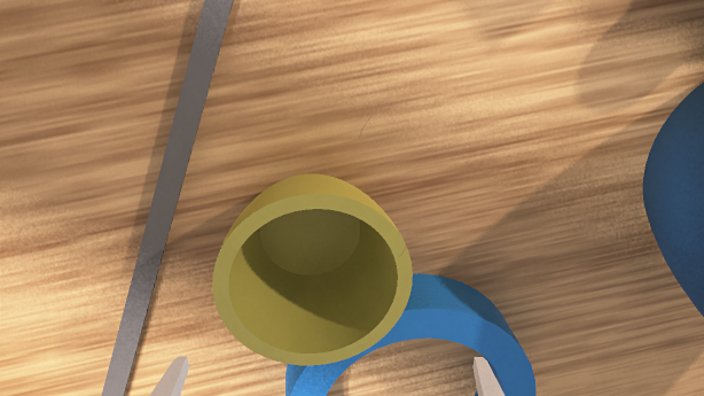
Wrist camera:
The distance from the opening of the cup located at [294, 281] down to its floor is 3.5cm.
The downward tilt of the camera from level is 65 degrees.
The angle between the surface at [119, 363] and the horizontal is 0 degrees.
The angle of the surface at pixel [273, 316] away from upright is 10 degrees.
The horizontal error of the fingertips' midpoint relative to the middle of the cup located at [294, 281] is 0.7cm.
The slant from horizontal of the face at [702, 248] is 85 degrees.
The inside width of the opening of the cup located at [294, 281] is 5.2cm.
